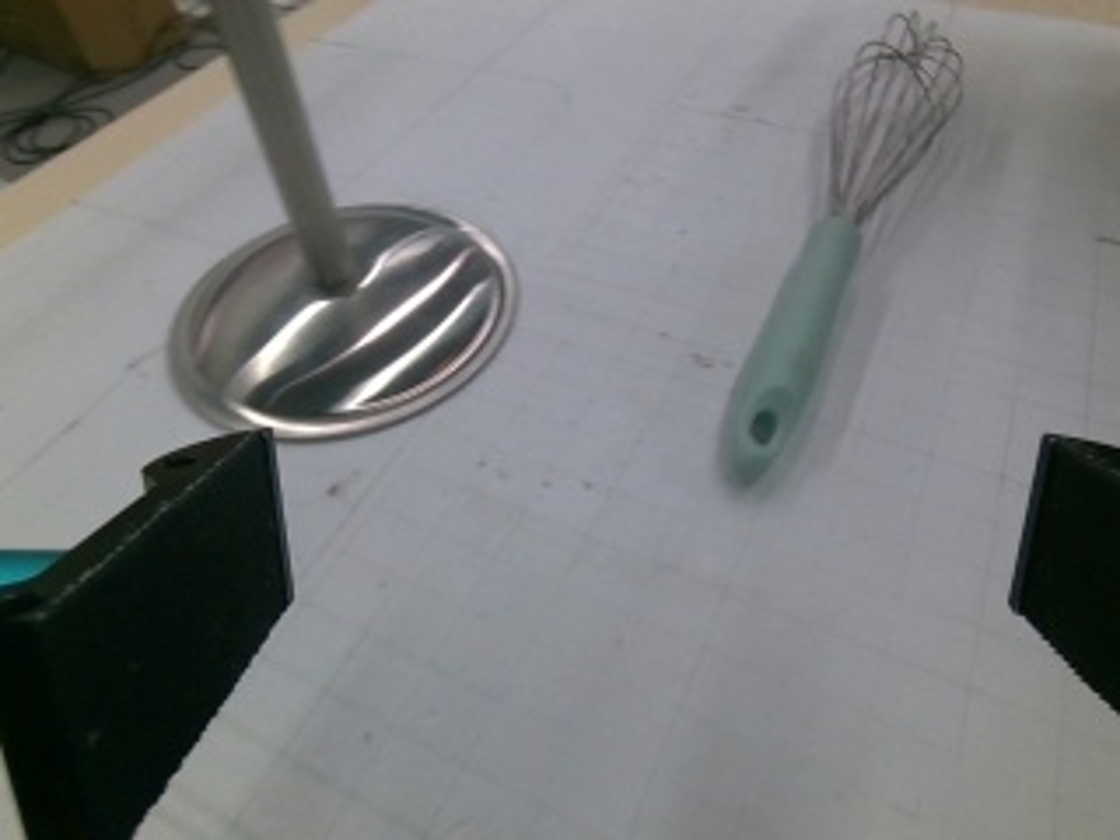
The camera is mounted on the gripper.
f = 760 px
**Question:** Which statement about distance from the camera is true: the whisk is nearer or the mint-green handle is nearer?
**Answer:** the mint-green handle is nearer

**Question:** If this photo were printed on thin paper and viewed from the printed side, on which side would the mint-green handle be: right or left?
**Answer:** right

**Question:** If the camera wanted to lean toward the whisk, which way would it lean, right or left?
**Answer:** right

